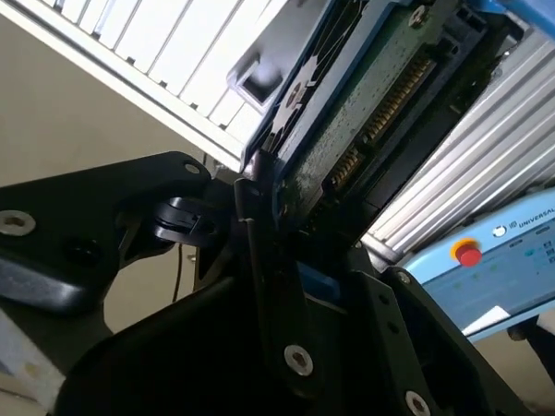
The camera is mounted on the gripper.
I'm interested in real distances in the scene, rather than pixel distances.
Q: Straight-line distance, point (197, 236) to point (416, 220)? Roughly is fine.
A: I'd say 45 centimeters.
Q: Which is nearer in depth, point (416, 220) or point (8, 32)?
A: Looks like point (416, 220).
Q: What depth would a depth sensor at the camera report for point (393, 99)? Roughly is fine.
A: The camera is 10 centimeters from point (393, 99).
